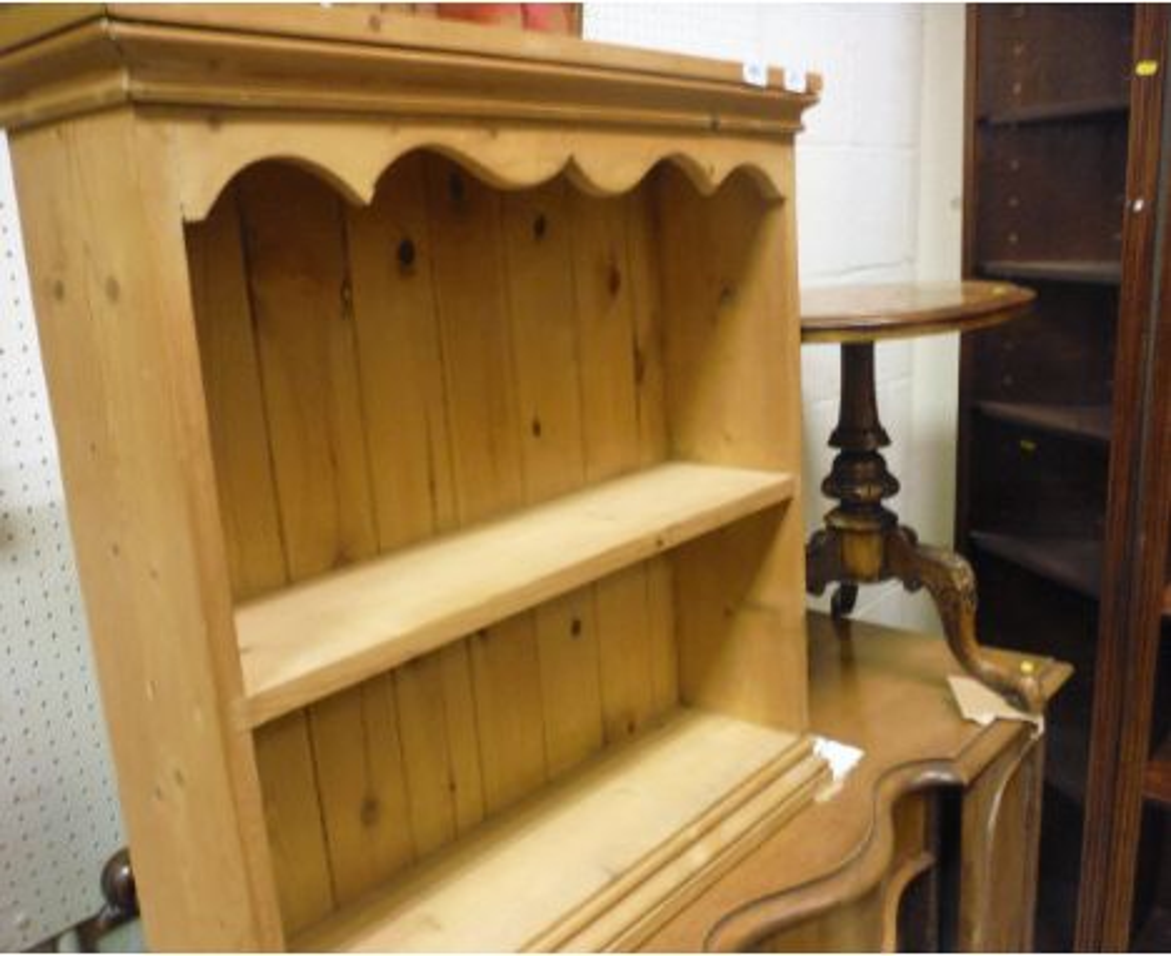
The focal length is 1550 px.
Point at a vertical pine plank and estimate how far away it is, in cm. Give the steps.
Location: (324, 486)
Endpoints: (283, 171), (369, 882)
Span in the image = sqrt((369 - 283)**2 + (882 - 171)**2) = 716 px
Real span ~ 83.0 cm
Depth = focal length * real span / span in the image = 1550 * 83.0 / 716 = 179.7 cm
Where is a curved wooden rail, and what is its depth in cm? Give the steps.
Location: (466, 148)
Endpoints: (176, 153), (786, 163)
Span in the image = sqrt((786 - 176)**2 + (163 - 153)**2) = 610 px
Real span ~ 62.5 cm
Depth = focal length * real span / span in the image = 1550 * 62.5 / 610 = 158.8 cm
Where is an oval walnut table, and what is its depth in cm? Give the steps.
Location: (866, 474)
Endpoints: (882, 289), (972, 674)
Span in the image = sqrt((972 - 882)**2 + (674 - 289)**2) = 395 px
Real span ~ 59.0 cm
Depth = focal length * real span / span in the image = 1550 * 59.0 / 395 = 231.5 cm
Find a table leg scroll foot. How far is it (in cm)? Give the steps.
Location: (957, 611)
Endpoints: (897, 529), (1029, 711)
Span in the image = sqrt((1029 - 897)**2 + (711 - 529)**2) = 225 px
Real span ~ 33.5 cm
Depth = focal length * real span / span in the image = 1550 * 33.5 / 225 = 230.8 cm
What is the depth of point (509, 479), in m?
2.022
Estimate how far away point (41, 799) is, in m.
1.919
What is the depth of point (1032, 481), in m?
3.089
